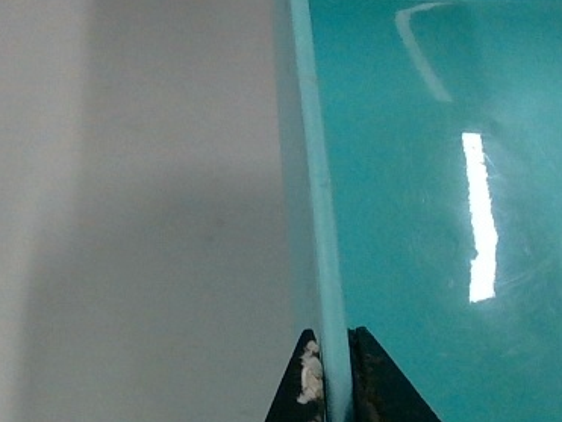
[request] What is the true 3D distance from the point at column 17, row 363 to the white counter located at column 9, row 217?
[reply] 7.7 centimeters
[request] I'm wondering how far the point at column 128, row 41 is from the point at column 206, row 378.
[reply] 21.8 centimeters
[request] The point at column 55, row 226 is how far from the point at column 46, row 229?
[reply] 0.4 centimeters
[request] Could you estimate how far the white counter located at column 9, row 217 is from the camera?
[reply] 30.1 centimeters
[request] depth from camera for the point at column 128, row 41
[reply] 37.5 centimeters
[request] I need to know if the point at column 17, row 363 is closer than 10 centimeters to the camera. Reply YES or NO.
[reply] NO
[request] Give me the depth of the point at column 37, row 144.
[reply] 32.7 centimeters
